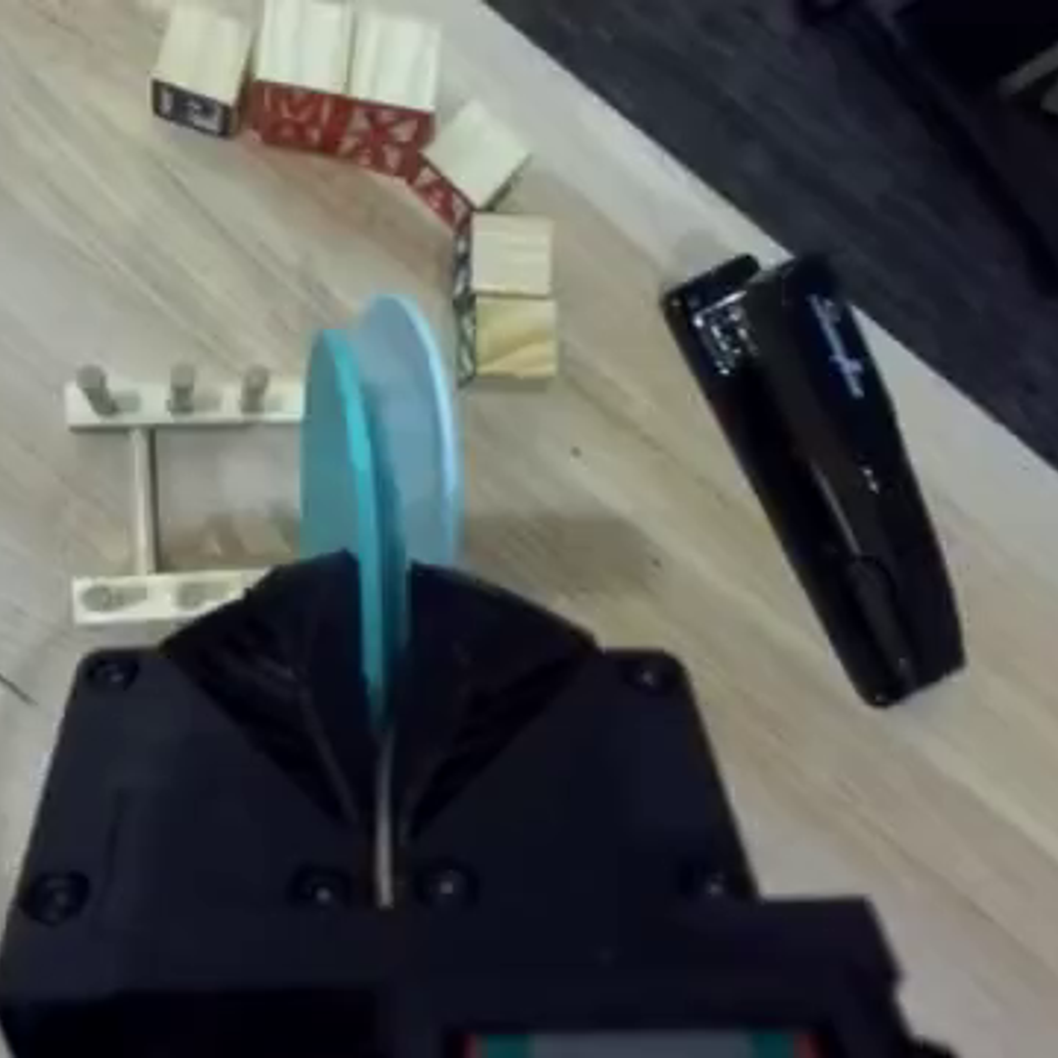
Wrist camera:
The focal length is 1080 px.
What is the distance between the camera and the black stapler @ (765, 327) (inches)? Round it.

15

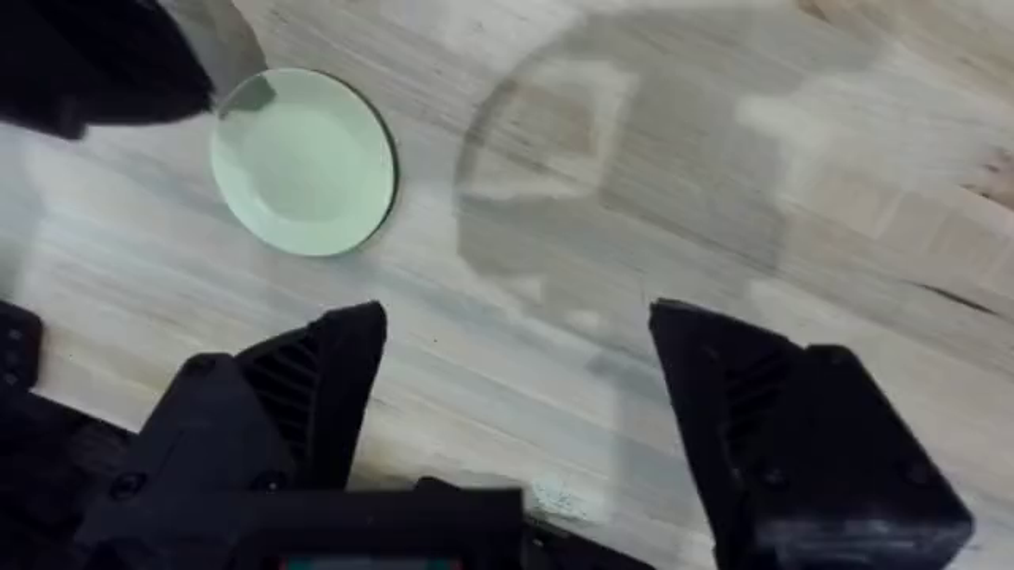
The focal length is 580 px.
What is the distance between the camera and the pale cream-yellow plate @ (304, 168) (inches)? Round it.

14

